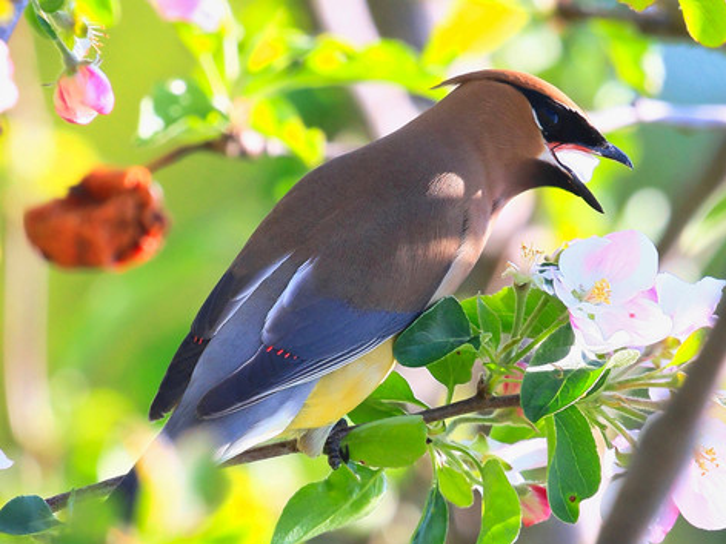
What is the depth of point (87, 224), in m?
3.623
